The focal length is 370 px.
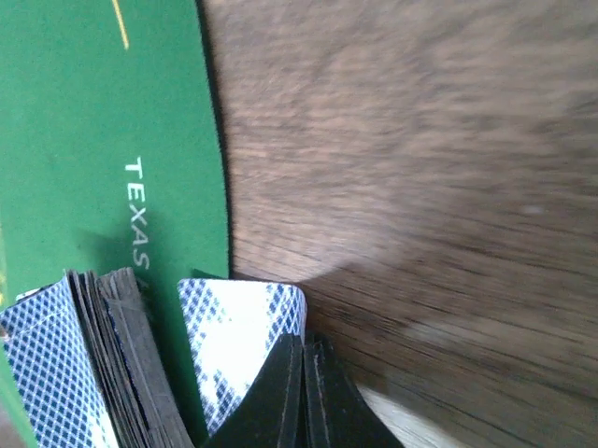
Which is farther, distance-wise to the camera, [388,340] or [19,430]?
[19,430]

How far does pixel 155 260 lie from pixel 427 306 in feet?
0.327

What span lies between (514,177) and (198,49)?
8.6 cm

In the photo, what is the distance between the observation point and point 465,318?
0.243 ft

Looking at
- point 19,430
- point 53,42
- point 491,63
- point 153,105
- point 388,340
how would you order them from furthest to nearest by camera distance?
point 19,430 > point 53,42 > point 153,105 > point 388,340 > point 491,63

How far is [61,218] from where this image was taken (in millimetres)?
181

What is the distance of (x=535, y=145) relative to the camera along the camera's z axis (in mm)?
61

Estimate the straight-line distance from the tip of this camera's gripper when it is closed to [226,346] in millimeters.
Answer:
31

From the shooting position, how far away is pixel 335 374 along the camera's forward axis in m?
0.071

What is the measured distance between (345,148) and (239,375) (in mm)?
76

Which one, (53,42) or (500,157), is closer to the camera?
(500,157)

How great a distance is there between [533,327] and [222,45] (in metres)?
0.098

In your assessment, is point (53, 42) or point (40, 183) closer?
point (53, 42)

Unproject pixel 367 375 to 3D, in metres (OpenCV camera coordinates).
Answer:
(0.018, 0.038, 0.091)

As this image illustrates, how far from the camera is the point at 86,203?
0.529ft

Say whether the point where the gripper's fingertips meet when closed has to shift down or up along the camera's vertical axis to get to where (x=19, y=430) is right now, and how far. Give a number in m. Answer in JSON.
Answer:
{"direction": "down", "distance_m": 0.160}

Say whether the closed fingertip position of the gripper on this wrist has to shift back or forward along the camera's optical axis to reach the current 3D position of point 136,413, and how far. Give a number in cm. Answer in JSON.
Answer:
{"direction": "forward", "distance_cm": 2.4}

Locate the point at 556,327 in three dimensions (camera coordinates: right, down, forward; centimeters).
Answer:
(4.7, 1.9, 6.5)

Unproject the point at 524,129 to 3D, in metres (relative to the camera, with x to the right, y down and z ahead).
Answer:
(0.039, -0.016, 0.062)

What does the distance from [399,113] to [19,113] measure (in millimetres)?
203

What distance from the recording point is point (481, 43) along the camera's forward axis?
0.063m

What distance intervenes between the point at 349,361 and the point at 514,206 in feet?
0.179

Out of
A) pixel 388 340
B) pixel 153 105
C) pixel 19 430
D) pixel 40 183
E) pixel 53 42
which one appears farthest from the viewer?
pixel 19 430

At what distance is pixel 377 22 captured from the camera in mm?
73

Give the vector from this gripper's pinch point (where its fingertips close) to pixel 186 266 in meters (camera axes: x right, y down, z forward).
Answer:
(-0.040, -0.020, 0.030)

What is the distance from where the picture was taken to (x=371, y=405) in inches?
3.64

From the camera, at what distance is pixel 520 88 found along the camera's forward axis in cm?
6.1
